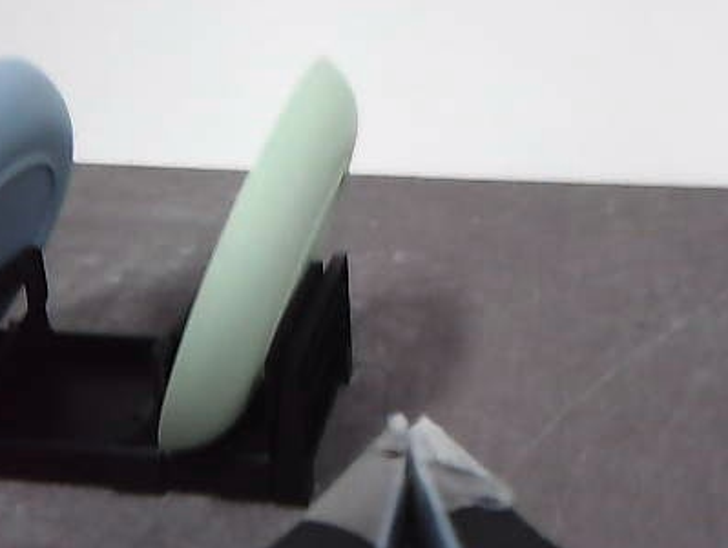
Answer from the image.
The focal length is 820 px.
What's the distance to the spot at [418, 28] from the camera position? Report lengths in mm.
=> 763 mm.
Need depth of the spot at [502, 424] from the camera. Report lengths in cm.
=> 43.6 cm.
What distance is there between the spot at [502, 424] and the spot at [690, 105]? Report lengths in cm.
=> 45.3 cm.
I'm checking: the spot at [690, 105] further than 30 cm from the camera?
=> Yep.
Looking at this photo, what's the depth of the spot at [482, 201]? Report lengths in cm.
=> 74.3 cm.
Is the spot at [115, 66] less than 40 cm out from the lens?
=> Nope.
